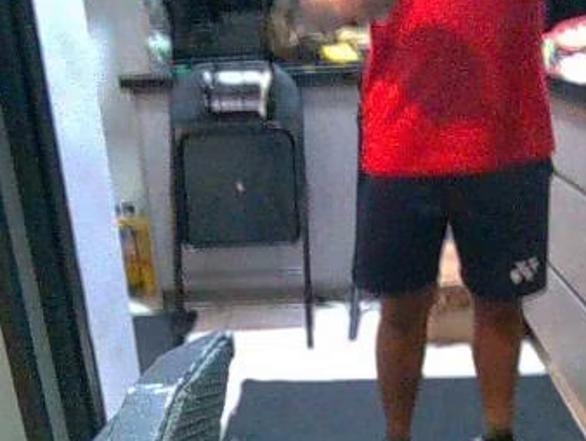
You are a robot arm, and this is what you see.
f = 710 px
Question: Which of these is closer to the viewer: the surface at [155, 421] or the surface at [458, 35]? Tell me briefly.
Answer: The surface at [155, 421], by the look of it.

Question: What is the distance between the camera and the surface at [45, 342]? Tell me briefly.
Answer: I'd say 998 millimetres.

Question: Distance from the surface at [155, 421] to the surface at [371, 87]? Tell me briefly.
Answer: About 1133 millimetres.

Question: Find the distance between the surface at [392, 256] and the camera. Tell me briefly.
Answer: I'd say 1234 millimetres.

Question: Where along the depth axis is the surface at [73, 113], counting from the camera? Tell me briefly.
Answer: It's about 1082 millimetres away.

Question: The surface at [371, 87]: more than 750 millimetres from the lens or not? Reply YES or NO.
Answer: YES

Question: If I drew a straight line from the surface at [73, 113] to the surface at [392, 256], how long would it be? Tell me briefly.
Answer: I'd say 565 millimetres.

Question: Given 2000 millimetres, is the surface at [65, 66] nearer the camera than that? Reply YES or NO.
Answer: YES

